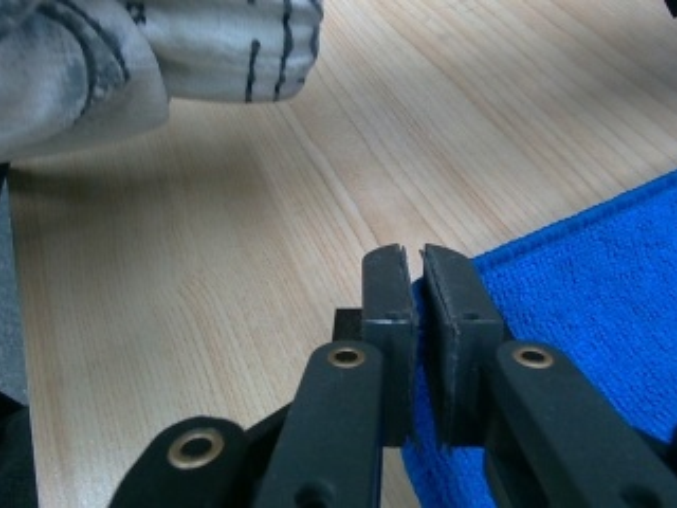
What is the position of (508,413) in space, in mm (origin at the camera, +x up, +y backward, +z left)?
(-22, -61, -23)

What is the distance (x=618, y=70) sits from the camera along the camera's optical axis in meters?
0.189

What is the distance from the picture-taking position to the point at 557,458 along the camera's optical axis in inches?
1.92

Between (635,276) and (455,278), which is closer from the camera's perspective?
(455,278)

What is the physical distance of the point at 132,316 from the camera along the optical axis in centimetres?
15.7

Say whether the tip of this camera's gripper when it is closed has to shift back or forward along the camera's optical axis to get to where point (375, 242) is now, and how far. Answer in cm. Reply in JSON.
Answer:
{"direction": "forward", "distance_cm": 4.8}

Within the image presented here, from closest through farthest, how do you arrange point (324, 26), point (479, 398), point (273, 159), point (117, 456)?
1. point (479, 398)
2. point (117, 456)
3. point (273, 159)
4. point (324, 26)

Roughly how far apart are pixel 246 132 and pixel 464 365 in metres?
0.152

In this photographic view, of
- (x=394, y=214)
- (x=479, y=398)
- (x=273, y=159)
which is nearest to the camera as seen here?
(x=479, y=398)

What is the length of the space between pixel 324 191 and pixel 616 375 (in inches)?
4.41

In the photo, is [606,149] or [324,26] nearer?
[606,149]

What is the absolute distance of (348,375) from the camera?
0.215 ft

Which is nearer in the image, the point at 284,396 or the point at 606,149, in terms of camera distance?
the point at 284,396

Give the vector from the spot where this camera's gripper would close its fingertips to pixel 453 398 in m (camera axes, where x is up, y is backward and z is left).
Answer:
(-0.018, 0.036, -0.002)

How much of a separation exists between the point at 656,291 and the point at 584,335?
30 millimetres

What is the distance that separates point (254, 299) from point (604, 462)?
4.75 inches

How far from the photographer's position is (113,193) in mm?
187

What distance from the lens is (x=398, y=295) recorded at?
0.274ft

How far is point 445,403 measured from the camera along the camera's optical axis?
78 mm

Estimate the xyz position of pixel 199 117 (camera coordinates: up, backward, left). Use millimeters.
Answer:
(59, -204, 60)

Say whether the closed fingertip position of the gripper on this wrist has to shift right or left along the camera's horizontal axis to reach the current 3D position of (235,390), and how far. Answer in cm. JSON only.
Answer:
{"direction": "left", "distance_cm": 4.7}

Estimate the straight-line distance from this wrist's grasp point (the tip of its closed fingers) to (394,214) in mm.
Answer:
57

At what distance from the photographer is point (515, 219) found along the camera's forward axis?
0.516ft

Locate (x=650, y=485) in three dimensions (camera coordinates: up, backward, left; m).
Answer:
(-0.024, -0.044, -0.032)

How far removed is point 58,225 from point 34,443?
0.080 meters

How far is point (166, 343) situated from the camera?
150 mm
